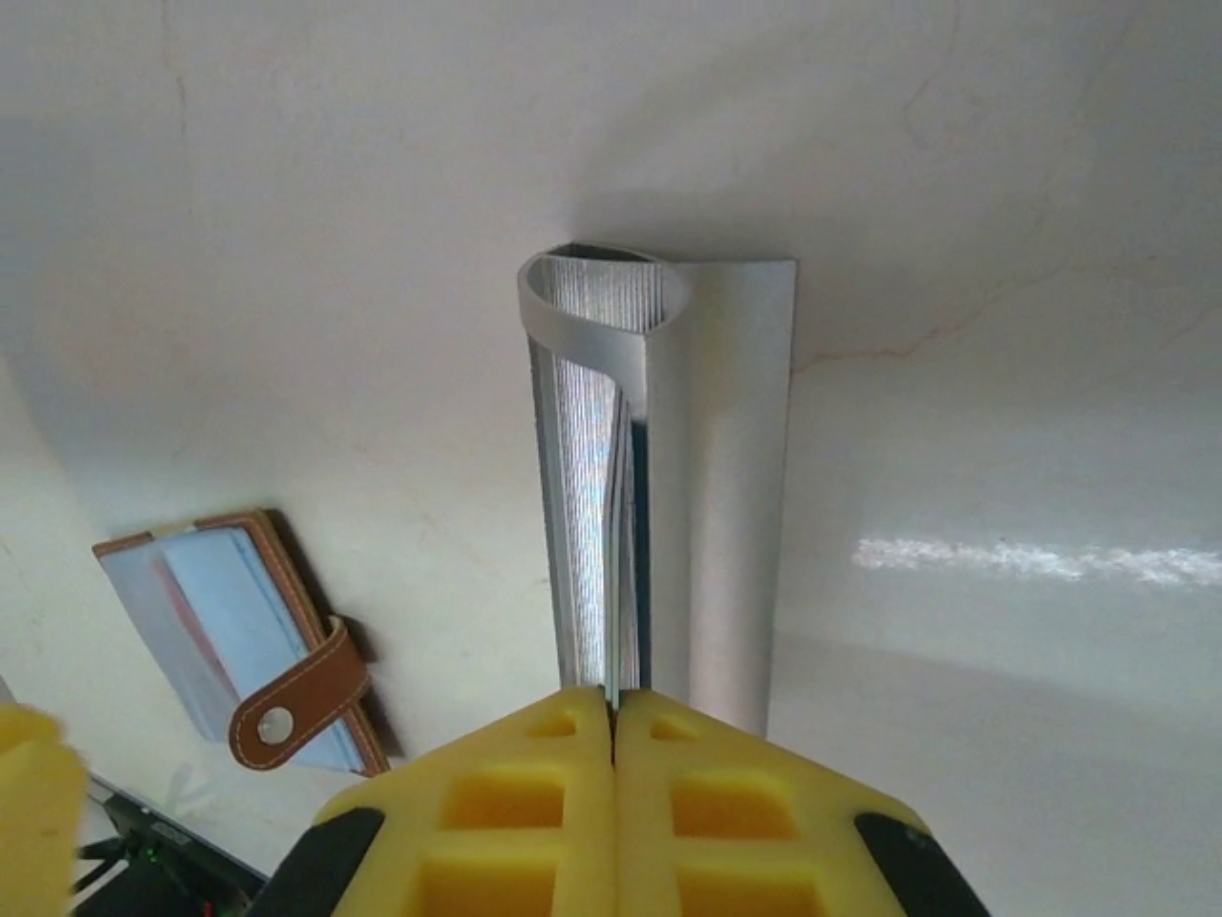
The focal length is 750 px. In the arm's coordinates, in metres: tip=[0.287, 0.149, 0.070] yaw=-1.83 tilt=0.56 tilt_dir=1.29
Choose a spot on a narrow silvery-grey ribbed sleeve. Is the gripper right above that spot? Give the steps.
Narrow silvery-grey ribbed sleeve: pixel (716, 497)
Going straight down, the gripper lands at: (770, 541)
Offset right in the image ≈ -0.008 m
Offset up in the image ≈ 0.009 m
Image right, in the arm's axes = (cos(yaw), sin(yaw)) = (cos(-1.83), sin(-1.83)) = (-0.256, -0.967)
Image up, in the arm's axes = (-sin(yaw), cos(yaw)) = (0.967, -0.256)
Move = offset right · image right + offset up · image up = -0.008 · (-0.256, -0.967) + 0.009 · (0.967, -0.256) = (0.011, 0.005) m
New position = tip + move = (0.287, 0.149) + (0.011, 0.005) = (0.298, 0.154) m
Distance to move = √(0.011² + 0.005²) = 0.012 m
Lined up (within 0.02 m)? 0.012 < 0.02, so yes
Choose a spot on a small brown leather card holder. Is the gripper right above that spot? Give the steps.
Small brown leather card holder: pixel (316, 688)
Going straight down, the gripper lands at: (770, 541)
Offset right in the image ≈ -0.131 m
Offset up in the image ≈ -0.091 m
Image right, in the arm's axes = (cos(yaw), sin(yaw)) = (cos(-1.83), sin(-1.83)) = (-0.256, -0.967)
Image up, in the arm's axes = (-sin(yaw), cos(yaw)) = (0.967, -0.256)
Move = offset right · image right + offset up · image up = -0.131 · (-0.256, -0.967) + (-0.091) · (0.967, -0.256) = (-0.054, 0.150) m
New position = tip + move = (0.287, 0.149) + (-0.054, 0.150) = (0.233, 0.299) m
Distance to move = √((-0.054)² + 0.150²) = 0.159 m
Lined up (within 0.02 m)? 0.159 ≥ 0.02, so no
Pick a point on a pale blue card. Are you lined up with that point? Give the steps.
Pale blue card: pixel (226, 608)
Going straight down, the gripper lands at: (770, 541)
Offset right in the image ≈ -0.194 m
Offset up in the image ≈ -0.093 m
Image right, in the arm's axes = (cos(yaw), sin(yaw)) = (cos(-1.83), sin(-1.83)) = (-0.256, -0.967)
Image up, in the arm's axes = (-sin(yaw), cos(yaw)) = (0.967, -0.256)
Move = offset right · image right + offset up · image up = -0.194 · (-0.256, -0.967) + (-0.093) · (0.967, -0.256) = (-0.040, 0.211) m
New position = tip + move = (0.287, 0.149) + (-0.040, 0.211) = (0.247, 0.360) m
Distance to move = √((-0.040)² + 0.211²) = 0.215 m
Lined up (within 0.02 m)? 0.215 ≥ 0.02, so no
